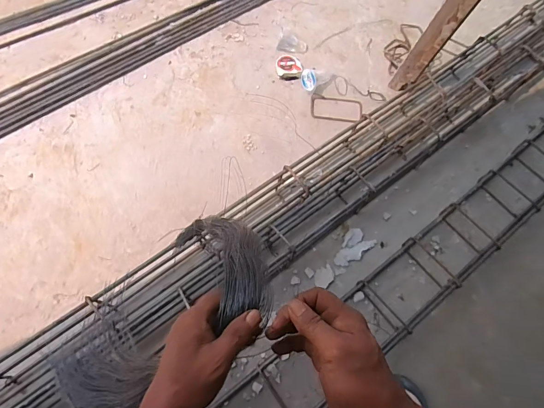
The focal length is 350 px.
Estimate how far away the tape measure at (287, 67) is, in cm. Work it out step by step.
Endpoints: (275, 68), (302, 68)
True span ~ 8.6 cm
Span in pixels = 302 - 275 = 27 px
Depth = focal length * true span / span in pixels = 350 * 8.6 / 27 = 111.5 cm
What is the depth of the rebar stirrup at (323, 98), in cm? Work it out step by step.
Endpoints: (310, 105), (363, 114)
True span ~ 16.4 cm
Span in pixels = sqrt((363 - 310)**2 + (114 - 105)**2) = 54 px
Depth = focal length * true span / span in pixels = 350 * 16.4 / 54 = 106.3 cm
